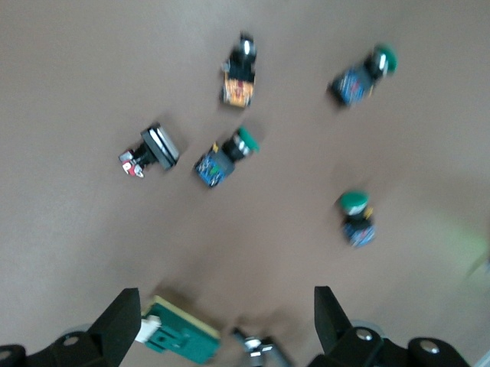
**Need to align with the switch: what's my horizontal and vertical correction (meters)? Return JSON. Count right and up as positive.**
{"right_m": -0.08, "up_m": -0.17}

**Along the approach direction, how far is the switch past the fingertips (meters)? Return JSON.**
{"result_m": 0.22}

